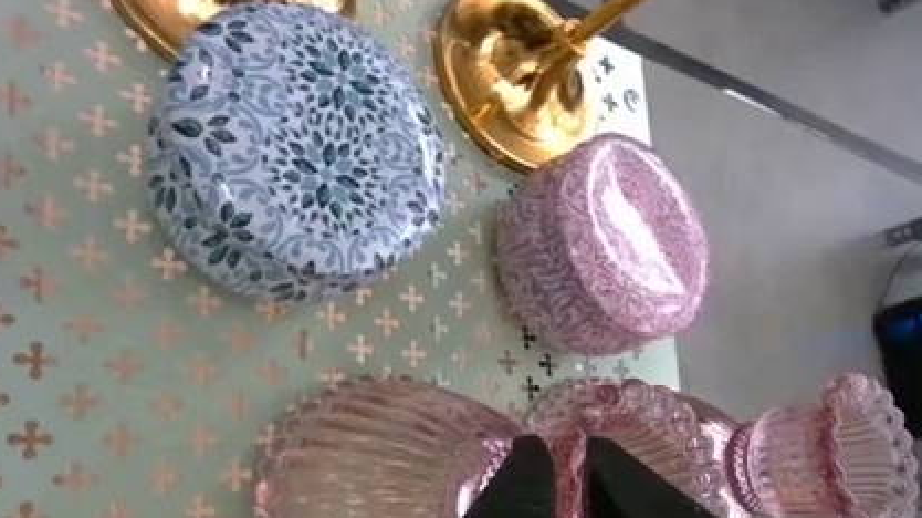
Check whether the width of the pink patterned holder at [606, 240] is under 2 in. no
Between the blue patterned holder at [297, 149] and the pink patterned holder at [606, 240], which is further from where the shot was taken? pink patterned holder
